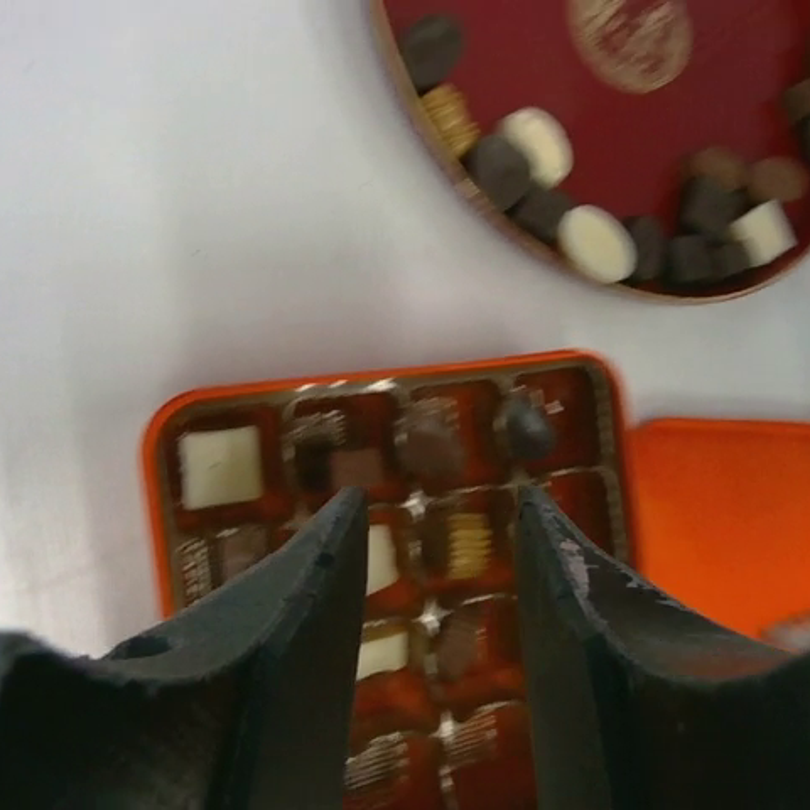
Which of the two gets the larger horizontal pixel coordinate, the gold emblem or the orange lid?
the orange lid
If something is placed just left of the orange lid in the picture, is it on the side of the orange lid that faces the gold emblem?
yes
If this image were a map with north pointing down, which of the orange lid or the gold emblem would lie further north?
the orange lid
